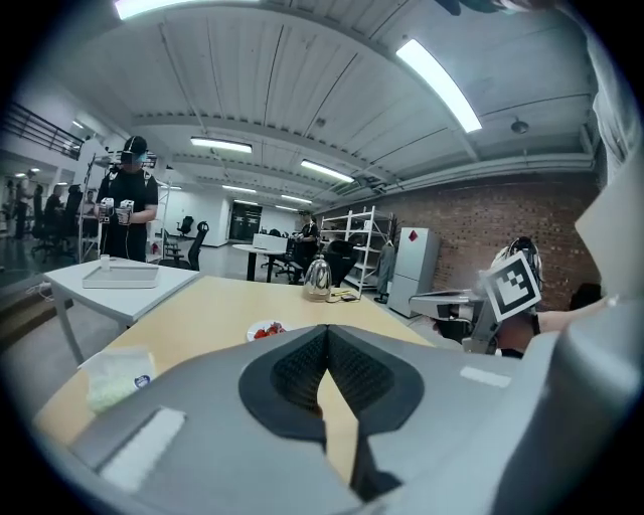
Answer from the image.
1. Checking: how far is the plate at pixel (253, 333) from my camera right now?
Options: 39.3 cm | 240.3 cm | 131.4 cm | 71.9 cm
39.3 cm
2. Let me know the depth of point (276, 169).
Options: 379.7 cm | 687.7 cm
379.7 cm
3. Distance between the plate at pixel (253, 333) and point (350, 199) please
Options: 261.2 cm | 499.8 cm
499.8 cm
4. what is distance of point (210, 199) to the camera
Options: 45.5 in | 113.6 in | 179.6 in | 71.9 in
179.6 in
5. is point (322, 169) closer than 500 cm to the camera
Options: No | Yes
Yes
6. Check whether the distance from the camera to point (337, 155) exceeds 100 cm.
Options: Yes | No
Yes
